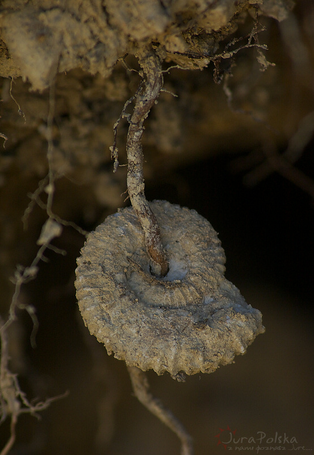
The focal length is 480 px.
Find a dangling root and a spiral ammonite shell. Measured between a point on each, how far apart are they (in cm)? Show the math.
Dangling root: at (137, 157), depth ≈ 15.1 cm
Spiral ammonite shell: at (164, 305), depth ≈ 15.2 cm
Gap in the image plane ≈ 4.7 cm
Depth gap = 15.2 - 15.1 = 0.1 cm
Distance = √(gap in the image plane² + depth gap²) = √(4.7² + 0.1²) = 4.7 cm
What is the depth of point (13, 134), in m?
0.203
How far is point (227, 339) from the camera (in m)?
0.144
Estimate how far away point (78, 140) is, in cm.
21.5
